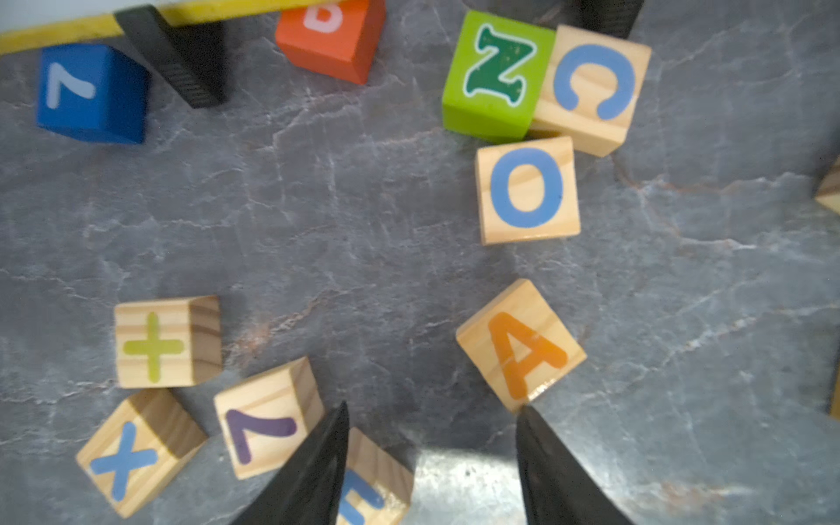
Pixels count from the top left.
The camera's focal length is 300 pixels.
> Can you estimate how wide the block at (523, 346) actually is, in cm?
Approximately 3.0 centimetres.
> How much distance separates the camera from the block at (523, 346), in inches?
3.7 inches, roughly.
